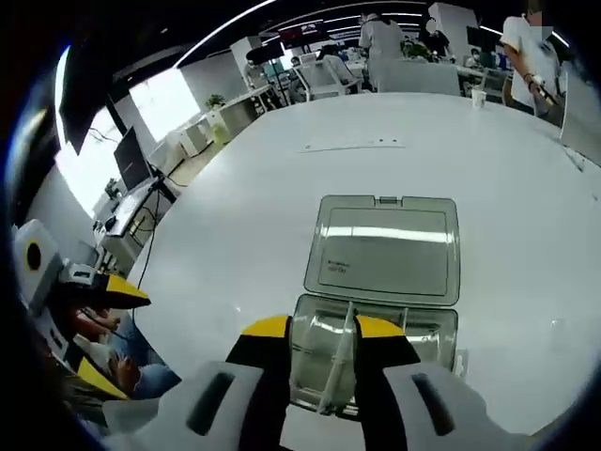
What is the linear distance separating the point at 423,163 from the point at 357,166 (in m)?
0.143

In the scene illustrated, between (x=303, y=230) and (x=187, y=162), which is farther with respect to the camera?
(x=187, y=162)

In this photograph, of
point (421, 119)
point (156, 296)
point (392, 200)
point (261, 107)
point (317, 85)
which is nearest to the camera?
point (392, 200)

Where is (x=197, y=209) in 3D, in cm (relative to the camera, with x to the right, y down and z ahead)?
(-33.3, -5.6, 48.6)

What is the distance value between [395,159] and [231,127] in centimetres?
393.3

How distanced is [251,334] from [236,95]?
20.843 feet

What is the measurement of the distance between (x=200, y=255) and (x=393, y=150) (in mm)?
483

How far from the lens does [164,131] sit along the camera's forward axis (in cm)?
314.1

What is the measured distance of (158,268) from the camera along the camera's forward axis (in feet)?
1.242

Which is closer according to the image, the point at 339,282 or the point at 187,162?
the point at 339,282

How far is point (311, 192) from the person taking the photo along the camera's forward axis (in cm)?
38.4

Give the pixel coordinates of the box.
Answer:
(413, 330)

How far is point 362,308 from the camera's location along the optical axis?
0.581 feet

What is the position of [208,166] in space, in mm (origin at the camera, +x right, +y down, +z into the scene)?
(-438, -258, 697)

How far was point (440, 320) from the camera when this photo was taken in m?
0.141

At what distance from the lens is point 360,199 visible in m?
0.231

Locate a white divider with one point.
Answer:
(346, 338)

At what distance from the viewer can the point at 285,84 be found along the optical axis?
3.325m

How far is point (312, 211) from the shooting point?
0.346m
